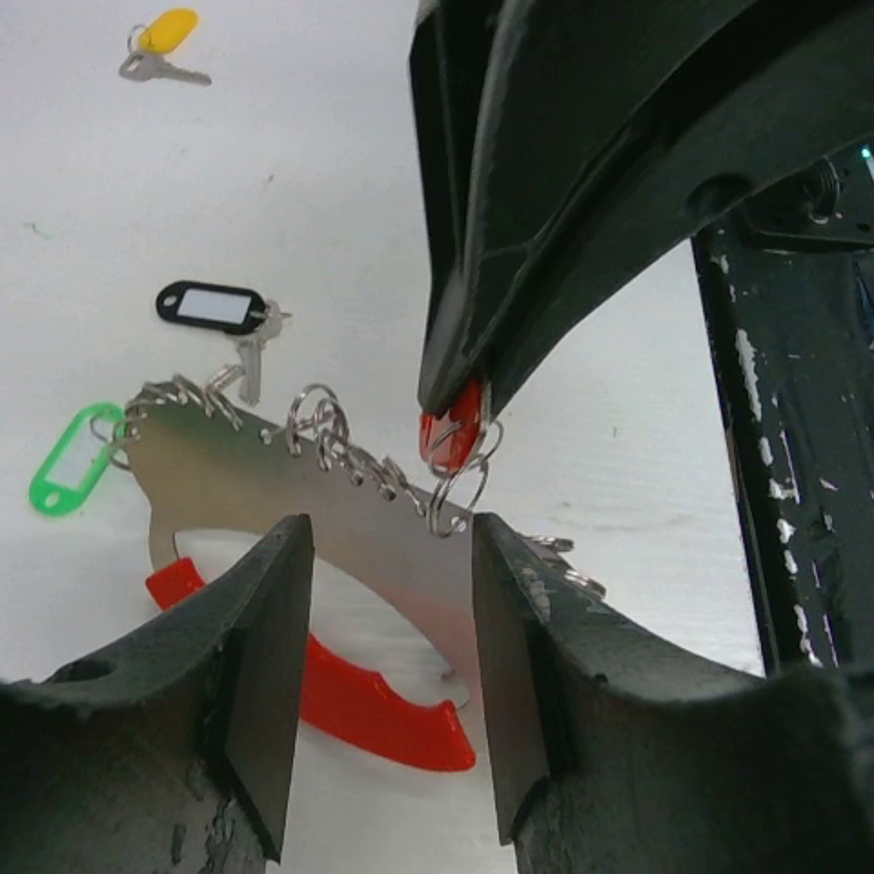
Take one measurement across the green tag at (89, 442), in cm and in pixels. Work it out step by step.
True size ≈ 5.0 cm
Opposite edges: (42, 514), (117, 402)
Size in pixels = √((117 − 42)² + (514 − 402)²) = 135 px
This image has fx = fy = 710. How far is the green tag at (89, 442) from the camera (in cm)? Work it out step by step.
Distance = focal length × true size ÷ size in pixels = 710 × 5.0 ÷ 135 = 26.3 cm
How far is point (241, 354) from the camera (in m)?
0.293
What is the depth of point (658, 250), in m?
0.109
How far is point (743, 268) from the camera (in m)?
0.325
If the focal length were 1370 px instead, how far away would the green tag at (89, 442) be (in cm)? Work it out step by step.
Distance = focal length × true size ÷ size in pixels = 1370 × 5.0 ÷ 135 = 50.7 cm
